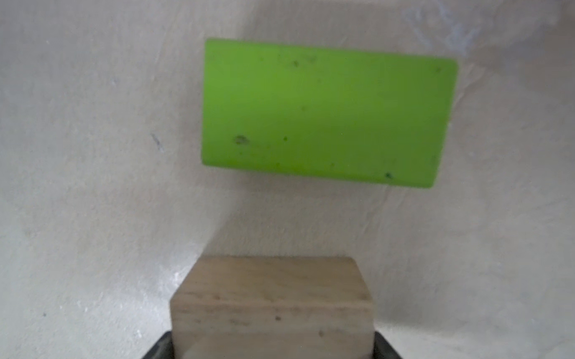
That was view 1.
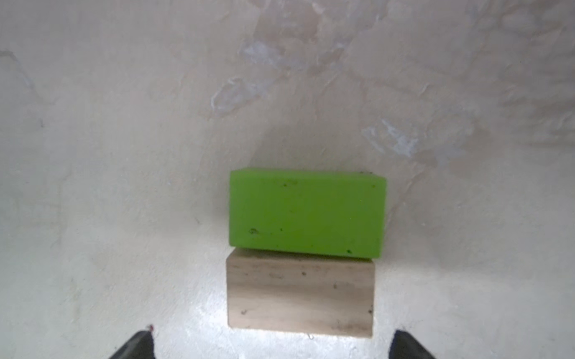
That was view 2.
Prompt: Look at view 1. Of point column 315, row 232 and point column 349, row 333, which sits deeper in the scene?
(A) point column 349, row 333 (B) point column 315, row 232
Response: (B)

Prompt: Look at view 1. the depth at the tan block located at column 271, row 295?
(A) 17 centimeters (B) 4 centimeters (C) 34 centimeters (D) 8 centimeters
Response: (D)

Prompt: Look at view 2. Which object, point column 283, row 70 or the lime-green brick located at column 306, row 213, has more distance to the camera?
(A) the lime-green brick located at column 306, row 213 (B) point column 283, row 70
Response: (B)

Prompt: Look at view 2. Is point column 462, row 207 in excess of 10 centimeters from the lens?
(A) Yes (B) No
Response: (A)

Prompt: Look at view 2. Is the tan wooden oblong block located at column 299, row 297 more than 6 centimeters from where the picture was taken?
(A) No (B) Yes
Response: (B)

